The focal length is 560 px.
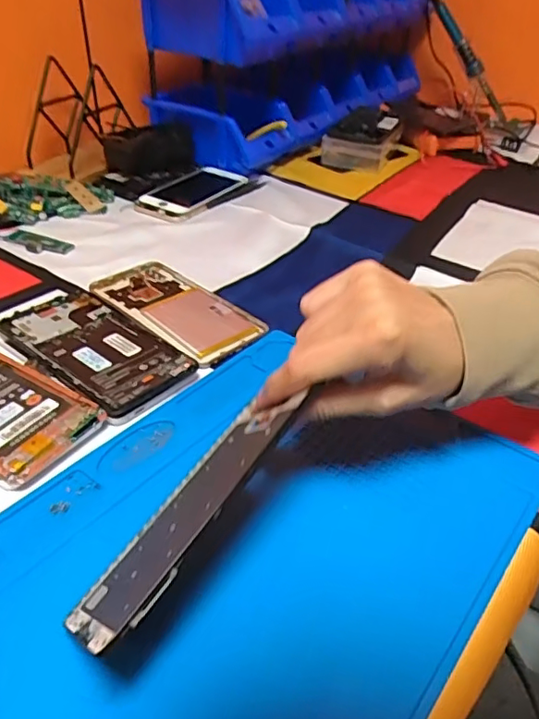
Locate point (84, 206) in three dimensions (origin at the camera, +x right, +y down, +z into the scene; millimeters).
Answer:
(-200, -164, 630)

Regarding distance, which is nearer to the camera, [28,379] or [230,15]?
[28,379]

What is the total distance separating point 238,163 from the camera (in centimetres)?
72.8

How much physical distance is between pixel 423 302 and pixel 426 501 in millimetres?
120

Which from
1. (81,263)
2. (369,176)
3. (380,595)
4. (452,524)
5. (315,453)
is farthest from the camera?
(369,176)

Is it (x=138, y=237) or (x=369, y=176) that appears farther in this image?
(x=369, y=176)

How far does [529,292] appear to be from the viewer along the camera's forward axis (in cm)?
30.5

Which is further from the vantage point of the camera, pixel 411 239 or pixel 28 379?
pixel 411 239

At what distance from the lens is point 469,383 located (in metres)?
0.29

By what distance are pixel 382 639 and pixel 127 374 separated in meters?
0.23

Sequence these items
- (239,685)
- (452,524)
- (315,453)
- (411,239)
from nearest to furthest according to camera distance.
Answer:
1. (239,685)
2. (452,524)
3. (315,453)
4. (411,239)

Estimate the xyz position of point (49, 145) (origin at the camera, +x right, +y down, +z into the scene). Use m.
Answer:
(-0.276, -0.268, 0.739)

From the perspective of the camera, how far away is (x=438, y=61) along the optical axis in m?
1.01

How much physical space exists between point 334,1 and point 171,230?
16.40 inches

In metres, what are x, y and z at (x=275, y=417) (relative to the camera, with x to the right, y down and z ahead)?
(0.003, 0.029, 0.275)

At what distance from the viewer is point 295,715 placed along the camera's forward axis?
23.4cm

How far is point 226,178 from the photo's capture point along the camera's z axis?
71.4cm

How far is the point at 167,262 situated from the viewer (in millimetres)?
531

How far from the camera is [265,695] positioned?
240mm

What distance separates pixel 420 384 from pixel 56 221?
47.1cm

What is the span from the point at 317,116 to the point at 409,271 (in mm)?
404

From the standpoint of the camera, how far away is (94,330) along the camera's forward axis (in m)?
0.43

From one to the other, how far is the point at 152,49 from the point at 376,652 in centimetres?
71.4
